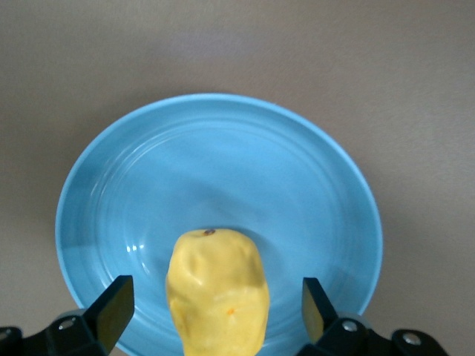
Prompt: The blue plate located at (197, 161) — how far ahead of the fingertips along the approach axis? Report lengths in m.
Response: 0.02m

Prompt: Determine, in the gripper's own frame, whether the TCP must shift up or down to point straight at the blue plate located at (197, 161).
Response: up

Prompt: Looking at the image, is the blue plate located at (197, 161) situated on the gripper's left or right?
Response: left

